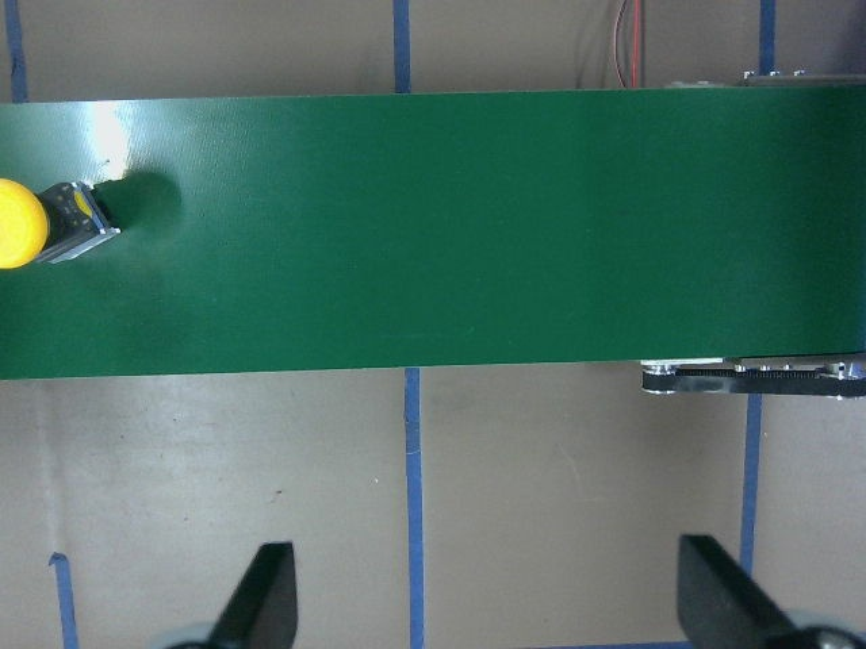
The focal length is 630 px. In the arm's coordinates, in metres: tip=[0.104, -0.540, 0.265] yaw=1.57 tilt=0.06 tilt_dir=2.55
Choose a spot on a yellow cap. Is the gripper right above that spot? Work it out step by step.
Yellow cap: pixel (22, 212)
Going straight down, the gripper lands at: (442, 384)
Offset right in the image ~ -0.193 m
Offset up in the image ~ 0.106 m
Image right, in the arm's axes = (cos(yaw), sin(yaw)) = (cos(1.57), sin(1.57)) = (0.001, 1.000)
Image up, in the arm's axes = (-sin(yaw), cos(yaw)) = (-1.000, 0.001)
Move = offset right * image right + offset up * image up = -0.193 * (0.001, 1.000) + 0.106 * (-1.000, 0.001) = (-0.106, -0.193) m
Target = tip + move = (0.104, -0.540) + (-0.106, -0.193) = (-0.002, -0.733) m
Distance to move = sqrt((-0.106)**2 + (-0.193)**2) = 0.220 m
Lined up (within 0.02 m)? 0.220 >= 0.02, so no
